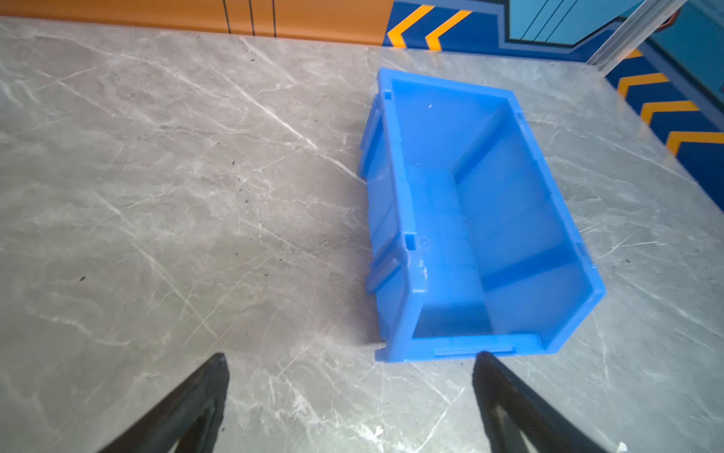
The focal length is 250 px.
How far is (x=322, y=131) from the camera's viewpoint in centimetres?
34.6

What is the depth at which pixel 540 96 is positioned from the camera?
1.642 ft

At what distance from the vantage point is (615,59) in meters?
0.620

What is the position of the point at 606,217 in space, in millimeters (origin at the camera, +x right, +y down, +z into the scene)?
(387, -7, 388)

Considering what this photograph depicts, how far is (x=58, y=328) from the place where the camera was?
7.92 inches

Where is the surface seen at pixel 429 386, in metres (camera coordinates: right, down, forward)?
(0.070, 0.143, 0.237)

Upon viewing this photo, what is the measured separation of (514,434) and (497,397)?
11mm

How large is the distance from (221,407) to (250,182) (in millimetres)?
238

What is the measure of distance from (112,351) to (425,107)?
349mm

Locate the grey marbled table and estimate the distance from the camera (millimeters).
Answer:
[176, 196], 266 millimeters

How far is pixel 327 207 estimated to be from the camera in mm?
296

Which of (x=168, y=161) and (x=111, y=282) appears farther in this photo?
(x=168, y=161)

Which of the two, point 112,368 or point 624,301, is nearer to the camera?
point 112,368

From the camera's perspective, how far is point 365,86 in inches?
15.96

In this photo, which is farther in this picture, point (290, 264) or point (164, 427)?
point (290, 264)

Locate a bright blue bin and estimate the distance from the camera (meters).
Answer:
(400, 176), 0.191 meters

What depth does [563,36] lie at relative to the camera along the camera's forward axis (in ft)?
1.892

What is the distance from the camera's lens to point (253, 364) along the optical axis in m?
0.217

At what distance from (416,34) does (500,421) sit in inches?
22.96
